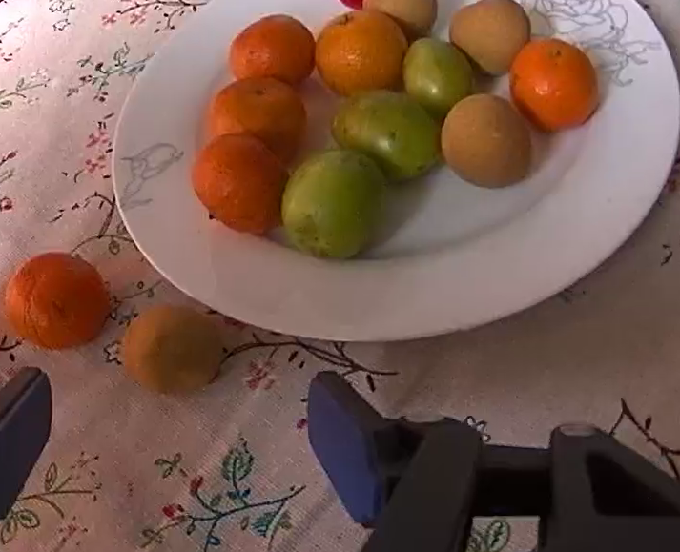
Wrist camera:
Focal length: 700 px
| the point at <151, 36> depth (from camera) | 31.9 centimeters |
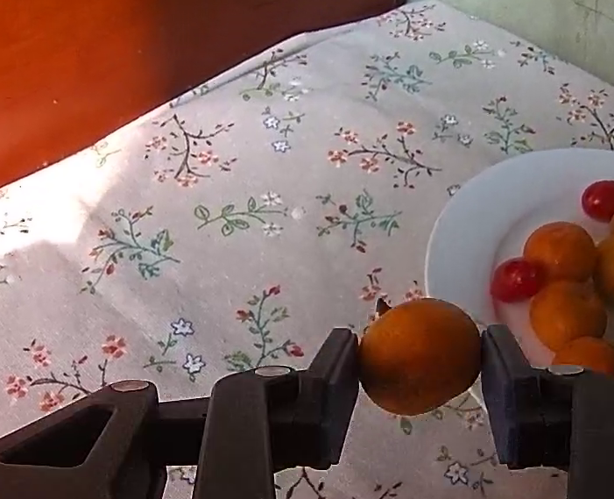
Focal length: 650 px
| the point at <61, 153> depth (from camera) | 35.2 centimeters |
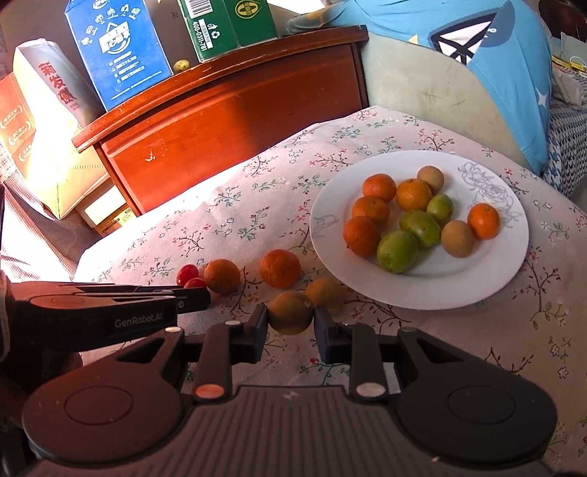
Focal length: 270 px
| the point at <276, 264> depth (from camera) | 21.1 centimeters |
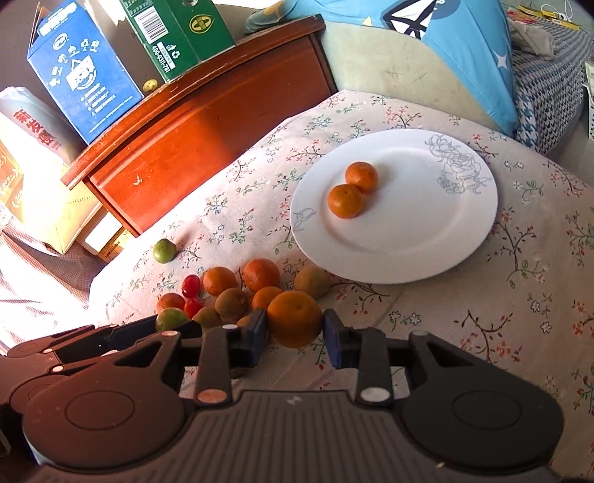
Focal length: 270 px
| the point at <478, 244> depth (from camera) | 17.4 centimeters |
